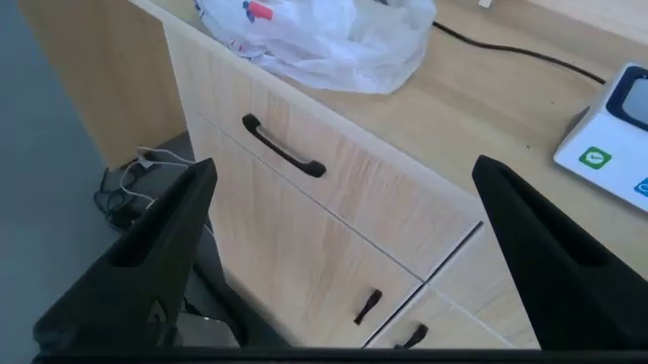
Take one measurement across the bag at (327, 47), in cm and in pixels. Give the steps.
True size: about 20.2 cm
Edges: (228, 47), (425, 47)
Size in the image = 425 - 228 = 197 px
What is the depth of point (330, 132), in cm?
33.0
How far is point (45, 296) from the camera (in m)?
1.042
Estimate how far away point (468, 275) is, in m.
0.335
